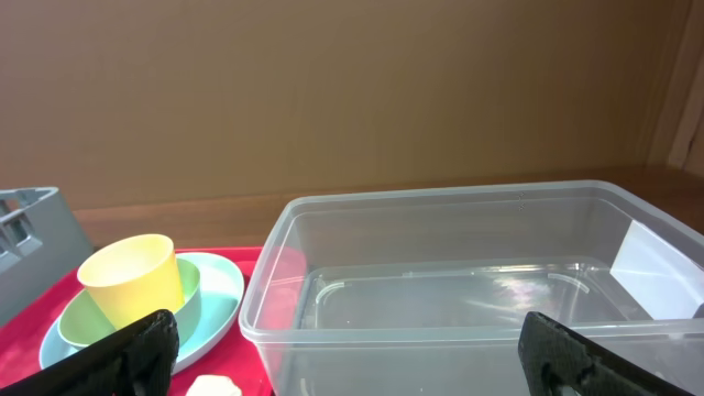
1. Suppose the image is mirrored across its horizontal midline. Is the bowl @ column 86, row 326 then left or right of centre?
Left.
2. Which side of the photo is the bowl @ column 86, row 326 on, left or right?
Left.
